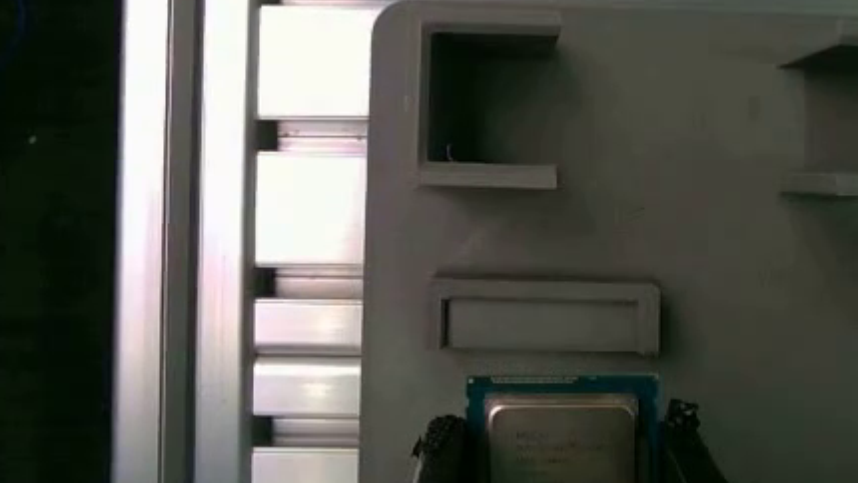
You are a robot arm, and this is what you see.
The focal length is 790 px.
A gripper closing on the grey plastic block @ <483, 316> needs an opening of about 17 mm.
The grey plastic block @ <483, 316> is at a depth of 199 mm.
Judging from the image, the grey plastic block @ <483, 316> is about 56 mm long.
